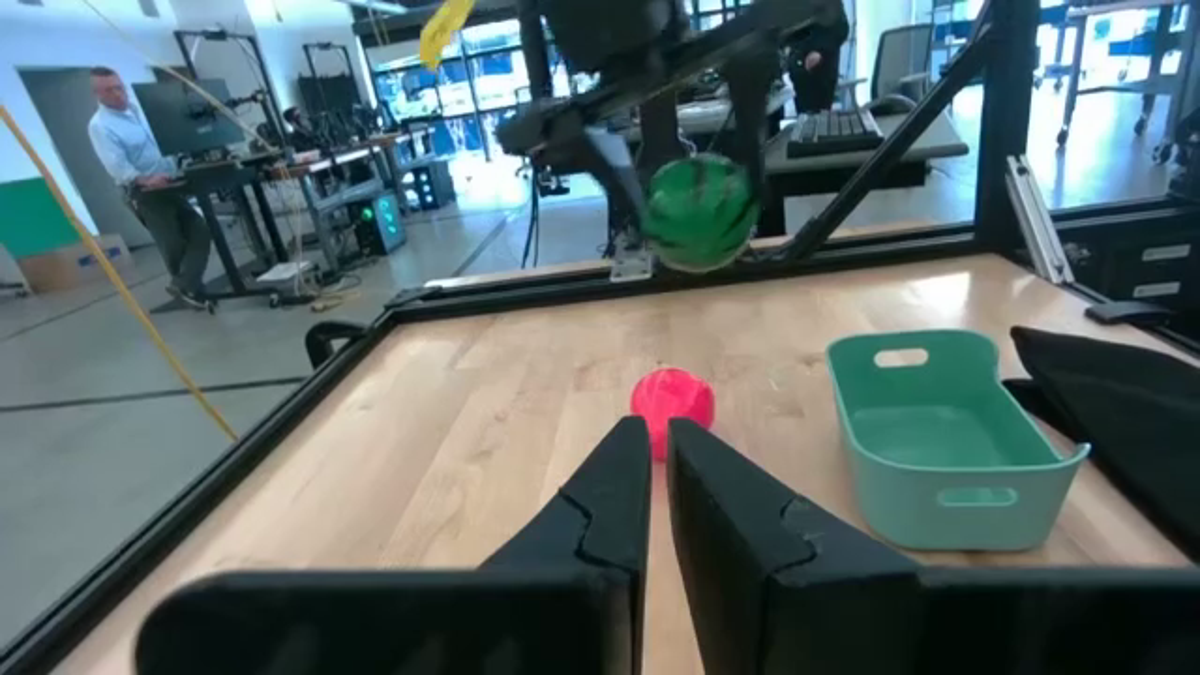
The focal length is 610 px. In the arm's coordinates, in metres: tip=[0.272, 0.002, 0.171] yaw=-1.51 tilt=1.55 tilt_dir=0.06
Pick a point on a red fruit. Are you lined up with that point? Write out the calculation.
Red fruit: pixel (670, 398)
Spot straight below the gripper: below the image
Gap right in the image ≈ 0.015 m
Gap up in the image ≈ 0.279 m
Image right, in the arm's axes = (cos(yaw), sin(yaw)) = (cos(-1.51), sin(-1.51)) = (0.061, -0.998)
Image up, in the arm's axes = (-sin(yaw), cos(yaw)) = (0.998, 0.061)
Move = gap right × image right + gap up × image up = 0.015 × (0.061, -0.998) + 0.279 × (0.998, 0.061) = (0.279, 0.002) m
Target = tip + move = (0.272, 0.002) + (0.279, 0.002) = (0.551, 0.004) m
Length of the move = √(0.279² + 0.002²) = 0.279 m
Lined up (within 0.02 m)? 0.279 ≥ 0.02, so no
